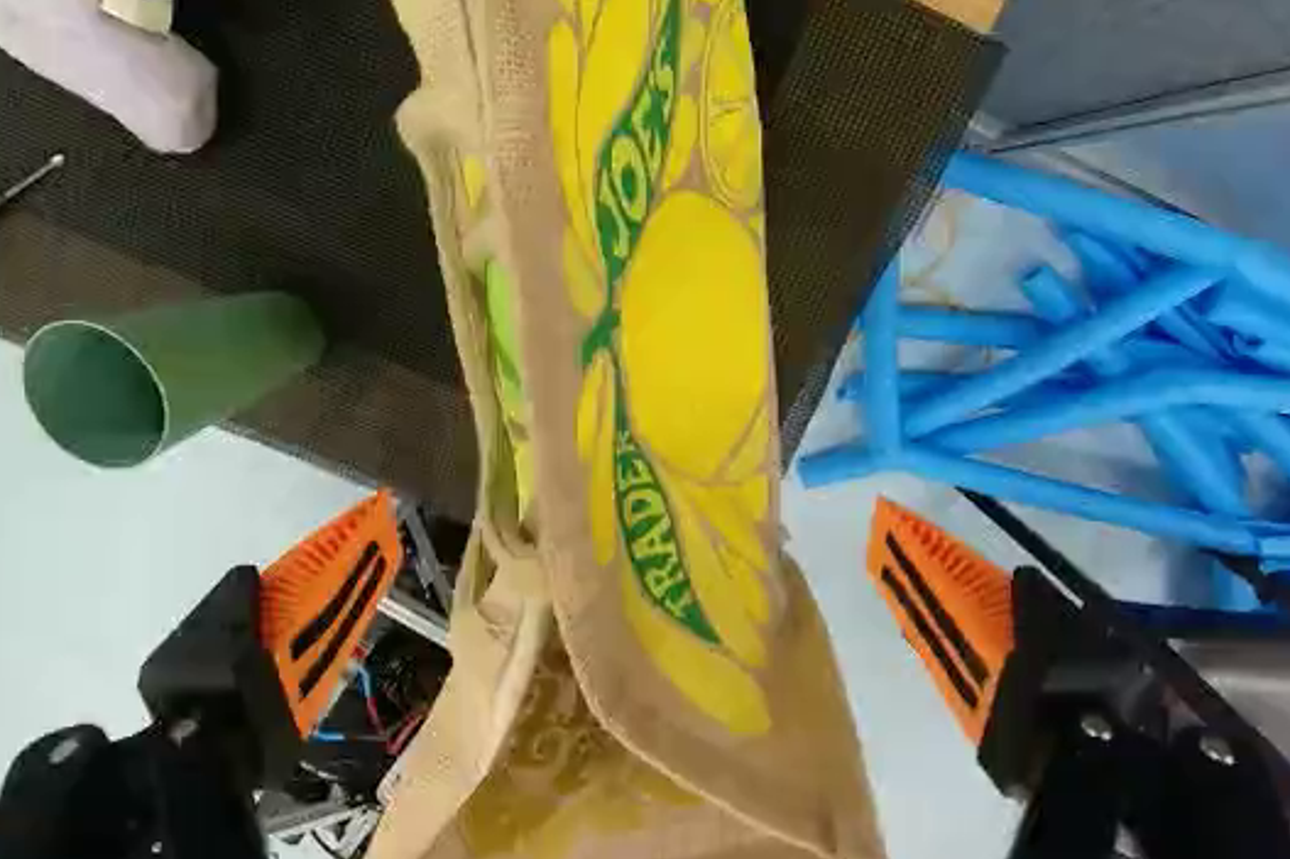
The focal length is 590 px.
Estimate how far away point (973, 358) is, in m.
1.09
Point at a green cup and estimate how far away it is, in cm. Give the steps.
Pixel: (118, 387)
Opposite edges: (166, 308), (185, 436)
Size in pixels = sqrt((185 - 166)^2 + (436 - 308)^2) = 129 px
Real size: about 7.9 cm
Distance from the camera = focal length * real size / size in pixels = 590 * 7.9 / 129 = 36.1 cm
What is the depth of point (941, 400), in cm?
100.5
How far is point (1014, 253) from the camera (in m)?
1.04
